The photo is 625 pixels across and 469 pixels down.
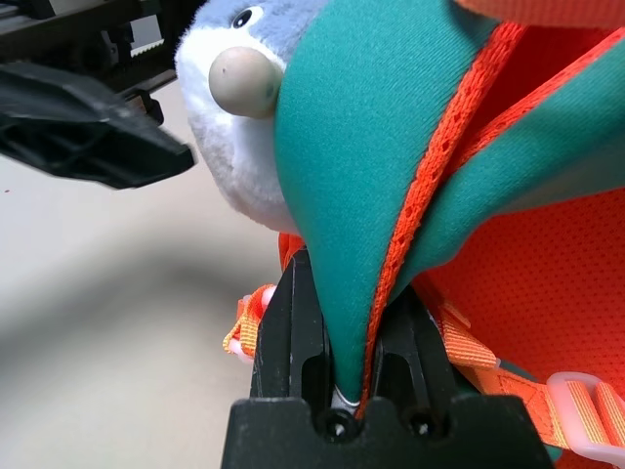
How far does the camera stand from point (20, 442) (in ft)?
0.746

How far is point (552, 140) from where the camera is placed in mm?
62

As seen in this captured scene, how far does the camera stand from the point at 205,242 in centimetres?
35.7

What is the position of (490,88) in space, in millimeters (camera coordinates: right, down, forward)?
(32, -26, 67)

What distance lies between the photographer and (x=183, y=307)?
300 mm

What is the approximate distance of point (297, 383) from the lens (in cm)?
7.0

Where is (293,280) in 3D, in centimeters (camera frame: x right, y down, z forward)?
(-0.3, 1.1, 9.6)

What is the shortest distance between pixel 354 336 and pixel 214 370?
0.681ft

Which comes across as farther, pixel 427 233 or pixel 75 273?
pixel 75 273

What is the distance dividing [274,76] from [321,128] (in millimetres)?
20

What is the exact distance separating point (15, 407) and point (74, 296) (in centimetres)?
9.1

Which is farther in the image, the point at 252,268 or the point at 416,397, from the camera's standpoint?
the point at 252,268

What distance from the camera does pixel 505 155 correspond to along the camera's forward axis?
2.57 inches

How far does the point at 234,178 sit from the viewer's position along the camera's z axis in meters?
0.110

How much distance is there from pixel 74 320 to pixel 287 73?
0.291 meters

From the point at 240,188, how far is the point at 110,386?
0.695ft

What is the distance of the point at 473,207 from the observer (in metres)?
0.068

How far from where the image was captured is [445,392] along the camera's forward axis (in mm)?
70

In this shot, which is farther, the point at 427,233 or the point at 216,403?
the point at 216,403

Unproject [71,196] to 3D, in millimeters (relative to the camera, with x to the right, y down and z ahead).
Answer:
(-257, -42, 417)

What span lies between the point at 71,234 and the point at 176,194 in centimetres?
10.7
